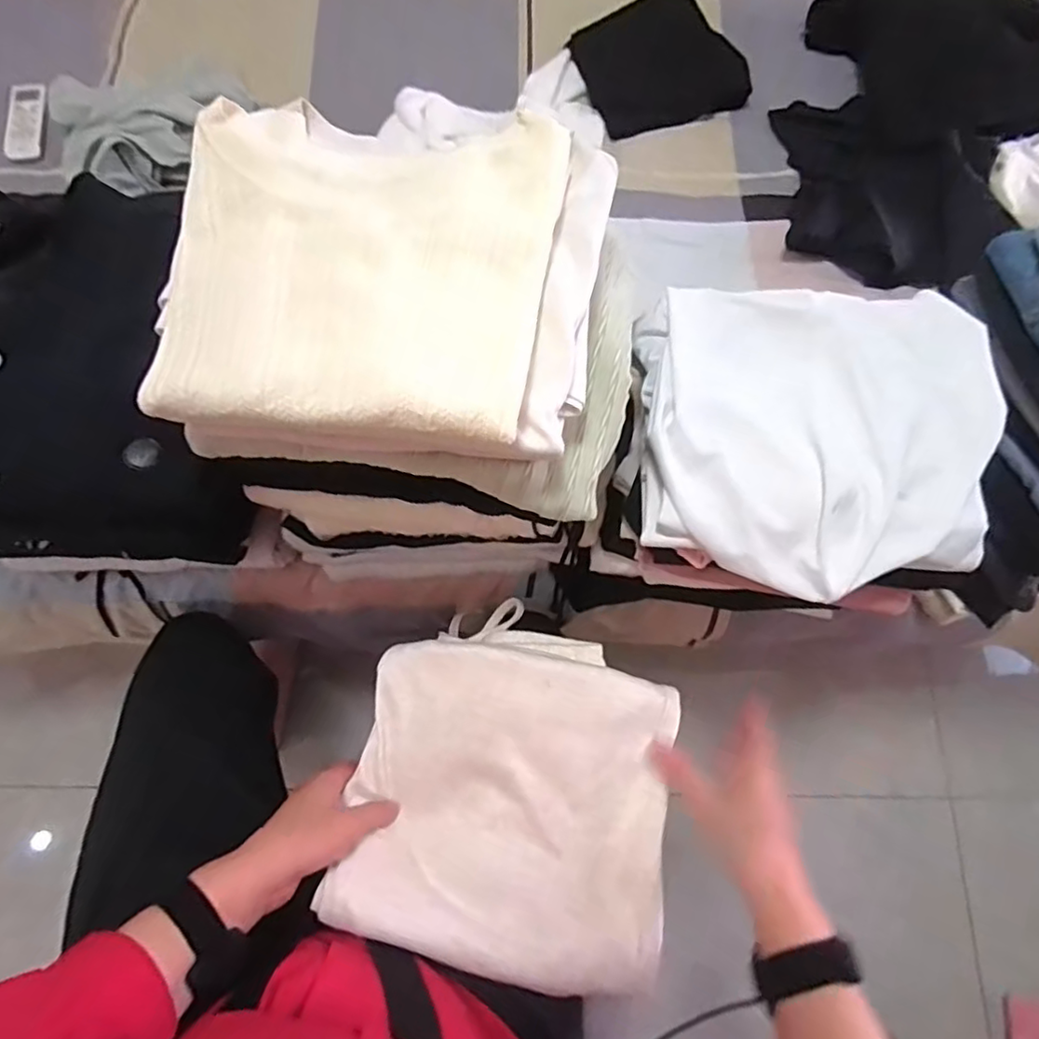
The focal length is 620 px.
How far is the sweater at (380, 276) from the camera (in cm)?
37.6
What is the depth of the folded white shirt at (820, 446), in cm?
48.4
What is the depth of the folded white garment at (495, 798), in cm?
49.1
